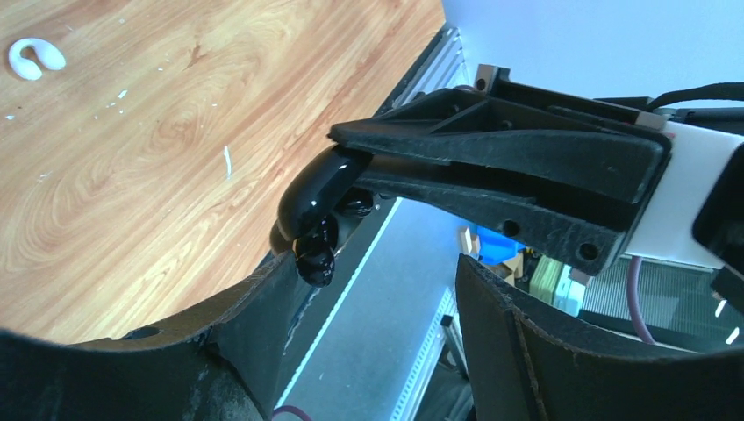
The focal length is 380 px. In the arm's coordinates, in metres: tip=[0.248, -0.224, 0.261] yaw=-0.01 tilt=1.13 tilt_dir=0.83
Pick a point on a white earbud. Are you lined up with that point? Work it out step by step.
White earbud: pixel (50, 56)
Where the gripper would land if lowered vertically: (330, 249)
Offset right in the image ≈ -0.030 m
Offset up in the image ≈ 0.101 m
Image right, in the arm's axes = (cos(yaw), sin(yaw)) = (cos(-0.01), sin(-0.01)) = (1.000, -0.010)
Image up, in the arm's axes = (-sin(yaw), cos(yaw)) = (0.010, 1.000)
Move = offset right × image right + offset up × image up = -0.030 × (1.000, -0.010) + 0.101 × (0.010, 1.000) = (-0.029, 0.101) m
New position = tip + move = (0.248, -0.224) + (-0.029, 0.101) = (0.219, -0.123) m
Length of the move = √((-0.029)² + 0.101²) = 0.105 m
Lined up (within 0.02 m)? 0.105 ≥ 0.02, so no
